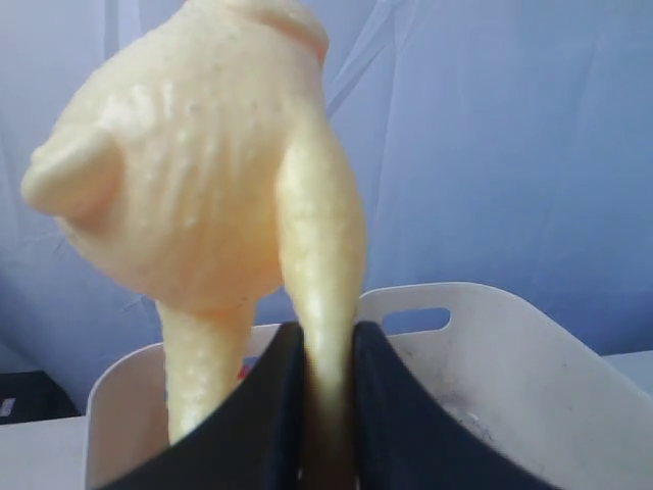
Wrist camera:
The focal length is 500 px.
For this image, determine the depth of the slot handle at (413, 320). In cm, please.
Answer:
approximately 59 cm
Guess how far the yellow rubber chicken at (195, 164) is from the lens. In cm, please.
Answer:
approximately 10 cm
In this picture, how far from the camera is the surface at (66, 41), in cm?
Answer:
approximately 49 cm
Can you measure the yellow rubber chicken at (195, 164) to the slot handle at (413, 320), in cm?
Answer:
approximately 53 cm
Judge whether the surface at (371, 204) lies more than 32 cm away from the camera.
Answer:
yes
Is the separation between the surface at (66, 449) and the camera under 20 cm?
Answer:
no
